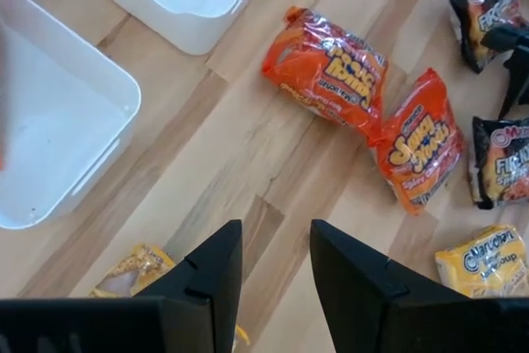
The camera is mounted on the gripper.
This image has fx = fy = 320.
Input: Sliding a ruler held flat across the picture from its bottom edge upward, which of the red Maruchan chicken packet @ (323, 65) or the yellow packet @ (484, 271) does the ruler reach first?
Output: The yellow packet.
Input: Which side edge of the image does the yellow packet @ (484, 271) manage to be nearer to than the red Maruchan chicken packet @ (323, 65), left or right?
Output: Right.
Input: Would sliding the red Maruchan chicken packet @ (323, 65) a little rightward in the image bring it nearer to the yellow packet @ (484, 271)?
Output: Yes.
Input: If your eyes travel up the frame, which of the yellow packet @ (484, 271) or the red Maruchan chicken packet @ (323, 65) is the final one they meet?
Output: The red Maruchan chicken packet.
